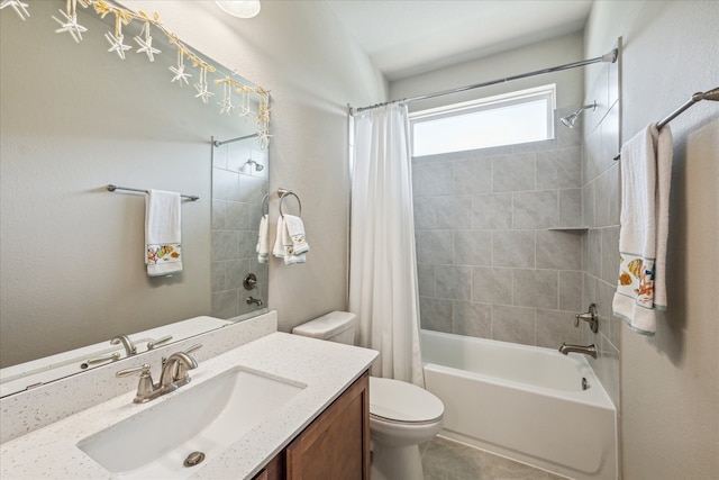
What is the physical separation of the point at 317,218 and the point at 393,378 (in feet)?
3.70

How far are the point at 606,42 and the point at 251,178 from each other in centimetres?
207

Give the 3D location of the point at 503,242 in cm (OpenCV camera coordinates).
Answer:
(117, 2, 230)

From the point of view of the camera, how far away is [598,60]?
1.52 meters

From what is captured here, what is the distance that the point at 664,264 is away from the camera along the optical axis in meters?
0.83

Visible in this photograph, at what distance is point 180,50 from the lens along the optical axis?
102cm

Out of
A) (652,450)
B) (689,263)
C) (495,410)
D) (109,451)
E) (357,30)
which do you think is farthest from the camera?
(357,30)

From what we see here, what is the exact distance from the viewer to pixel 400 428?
1282 millimetres

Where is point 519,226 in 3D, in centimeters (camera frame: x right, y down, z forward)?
(127, -11, 224)

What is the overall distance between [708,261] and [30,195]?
171 centimetres

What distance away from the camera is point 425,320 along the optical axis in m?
2.59

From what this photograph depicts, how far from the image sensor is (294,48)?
158 cm

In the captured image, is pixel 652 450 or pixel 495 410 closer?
pixel 652 450

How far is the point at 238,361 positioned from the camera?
1.05 meters

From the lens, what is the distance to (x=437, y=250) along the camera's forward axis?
2541 millimetres

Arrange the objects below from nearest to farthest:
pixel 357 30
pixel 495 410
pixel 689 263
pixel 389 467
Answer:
pixel 689 263 < pixel 389 467 < pixel 495 410 < pixel 357 30

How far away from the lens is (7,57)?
0.66 m

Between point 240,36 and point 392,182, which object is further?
point 392,182

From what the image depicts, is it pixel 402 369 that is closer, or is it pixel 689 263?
pixel 689 263

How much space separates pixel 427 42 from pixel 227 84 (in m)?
1.66

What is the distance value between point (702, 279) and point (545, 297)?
155cm

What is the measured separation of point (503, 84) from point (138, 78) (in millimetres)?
2427

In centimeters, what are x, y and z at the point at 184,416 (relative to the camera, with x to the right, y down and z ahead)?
(-51, 52, 83)
